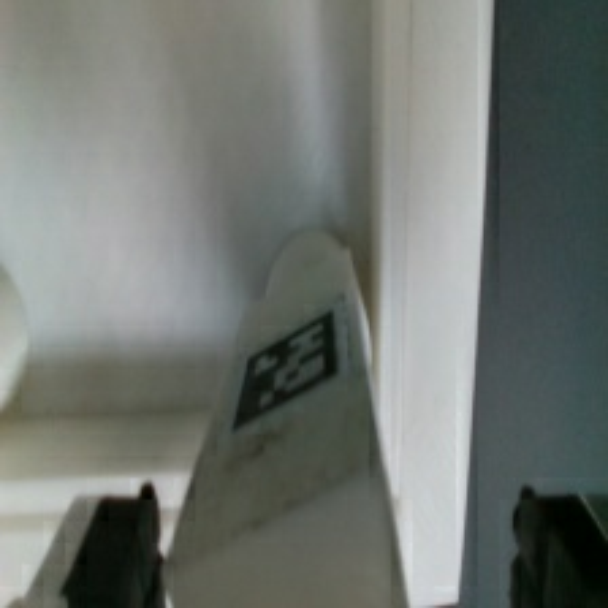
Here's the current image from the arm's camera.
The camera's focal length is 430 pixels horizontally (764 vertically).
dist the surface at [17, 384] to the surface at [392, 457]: 13.3cm.
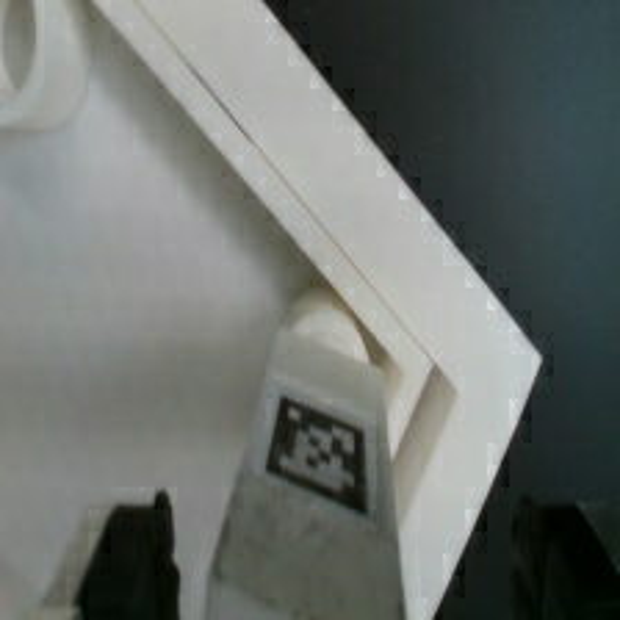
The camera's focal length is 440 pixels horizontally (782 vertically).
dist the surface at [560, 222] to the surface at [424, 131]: 5.6cm.
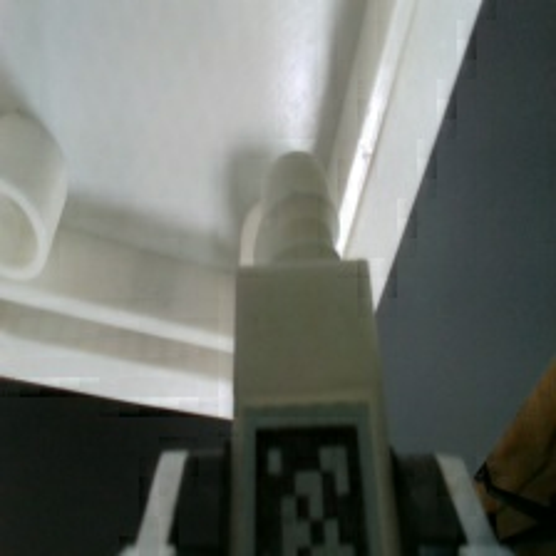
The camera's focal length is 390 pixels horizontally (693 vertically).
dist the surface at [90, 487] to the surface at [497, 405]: 31.8cm.
